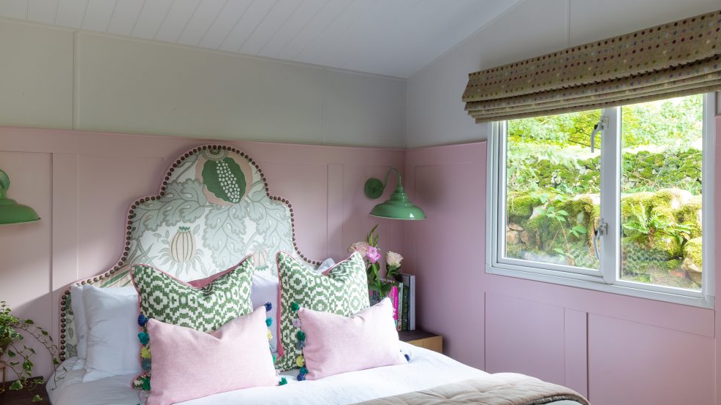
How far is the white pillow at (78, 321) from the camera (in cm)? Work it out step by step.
Endpoints: (79, 284), (77, 356)
True size ≈ 34.6 cm
Apparent size = √((79 − 77)² + (356 − 284)²) = 72 px
Focal length ≈ 580 px
Distance = focal length × true size / apparent size = 580 × 34.6 / 72 = 278.7 cm
